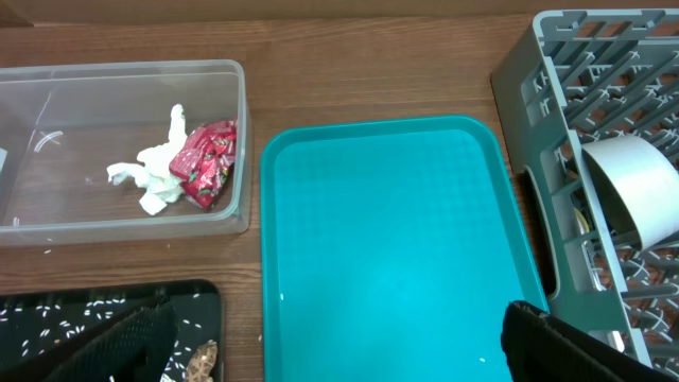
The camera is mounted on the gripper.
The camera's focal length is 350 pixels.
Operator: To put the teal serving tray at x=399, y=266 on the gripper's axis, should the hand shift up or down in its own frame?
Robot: down
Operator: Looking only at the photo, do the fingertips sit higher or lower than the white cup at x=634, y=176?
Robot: lower
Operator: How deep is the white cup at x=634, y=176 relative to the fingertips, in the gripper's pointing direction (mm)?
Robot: 206 millimetres
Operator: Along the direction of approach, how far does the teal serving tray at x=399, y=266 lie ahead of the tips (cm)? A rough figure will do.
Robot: 25 centimetres
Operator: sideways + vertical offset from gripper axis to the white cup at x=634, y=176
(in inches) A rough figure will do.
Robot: 10 inches right, 2 inches down
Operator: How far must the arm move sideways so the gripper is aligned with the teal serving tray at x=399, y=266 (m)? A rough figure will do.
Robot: 0.07 metres right
